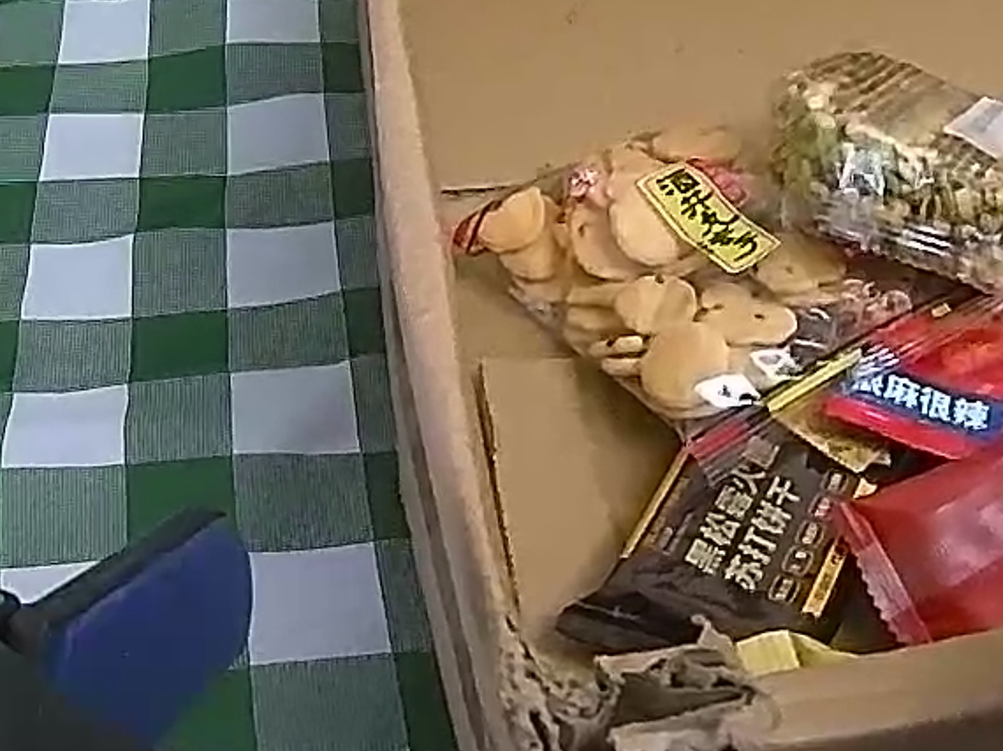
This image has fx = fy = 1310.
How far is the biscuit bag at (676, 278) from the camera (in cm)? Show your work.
Actual size: about 6.3 cm
Opposite edges: (602, 370), (760, 176)
Size in pixels = sqrt((760 - 602)^2 + (370 - 176)^2) = 250 px
Depth = focal length * actual size / size in pixels = 1310 * 6.3 / 250 = 33.0 cm
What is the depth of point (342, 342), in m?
0.355
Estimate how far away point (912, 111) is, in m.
0.316
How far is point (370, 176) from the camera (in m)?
0.408
